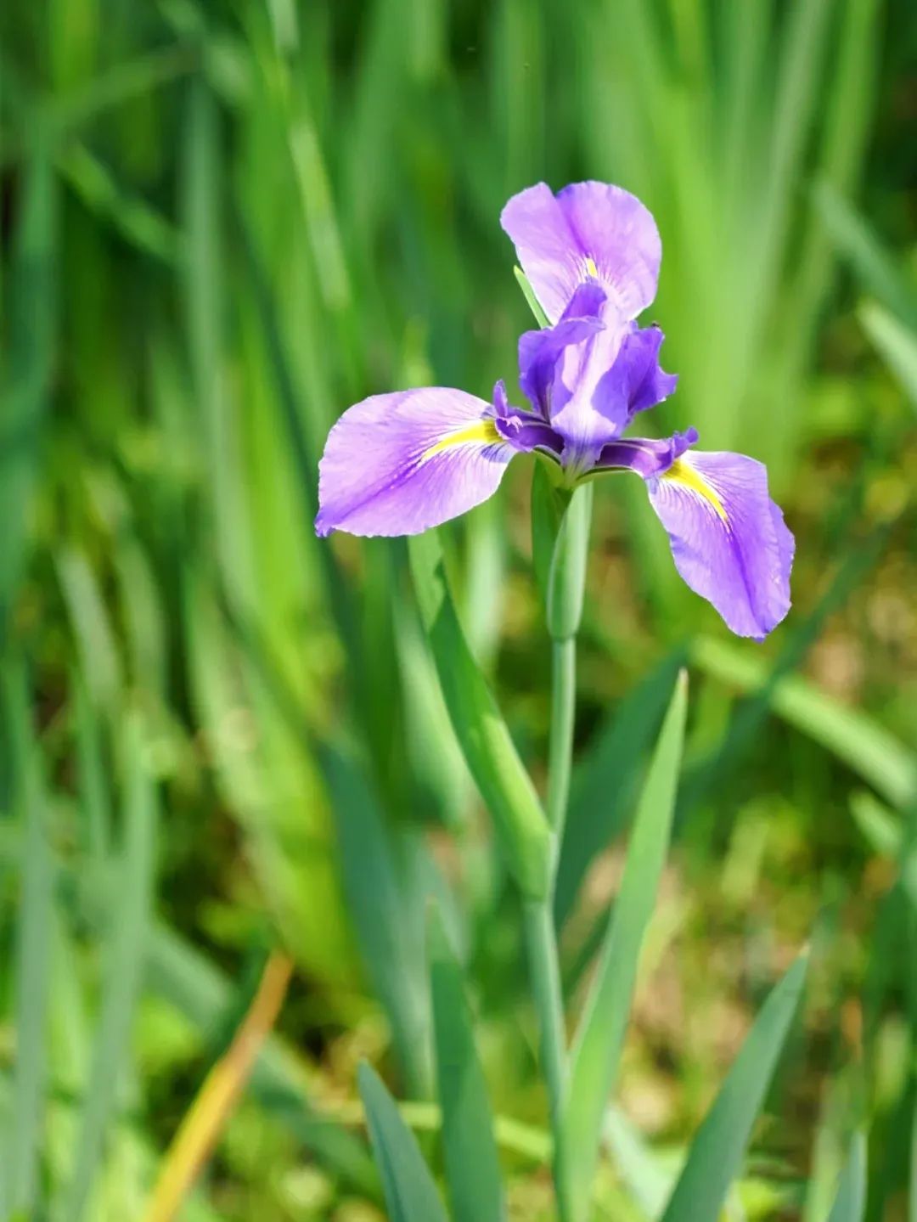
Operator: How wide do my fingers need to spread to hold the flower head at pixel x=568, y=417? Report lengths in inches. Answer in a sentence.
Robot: A gripper closing on the flower head at pixel x=568, y=417 needs an opening of about 3.8 in.
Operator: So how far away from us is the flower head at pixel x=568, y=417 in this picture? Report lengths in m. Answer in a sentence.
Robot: The depth of the flower head at pixel x=568, y=417 is 0.408 m.
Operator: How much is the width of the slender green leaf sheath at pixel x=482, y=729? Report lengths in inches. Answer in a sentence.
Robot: The slender green leaf sheath at pixel x=482, y=729 is roughly 0.4 in across.
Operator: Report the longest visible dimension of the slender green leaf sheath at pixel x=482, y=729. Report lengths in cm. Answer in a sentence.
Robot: The longest side of the slender green leaf sheath at pixel x=482, y=729 is approximately 8.7 cm.
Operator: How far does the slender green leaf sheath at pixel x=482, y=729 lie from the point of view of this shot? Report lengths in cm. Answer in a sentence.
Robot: From the viewpoint of this photo, the slender green leaf sheath at pixel x=482, y=729 is 43.2 cm away.
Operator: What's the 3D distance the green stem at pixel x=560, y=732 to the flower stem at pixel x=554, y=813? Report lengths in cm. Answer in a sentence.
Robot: The estimated distance from the flower stem at pixel x=554, y=813 to the green stem at pixel x=560, y=732 is 2.1 cm.
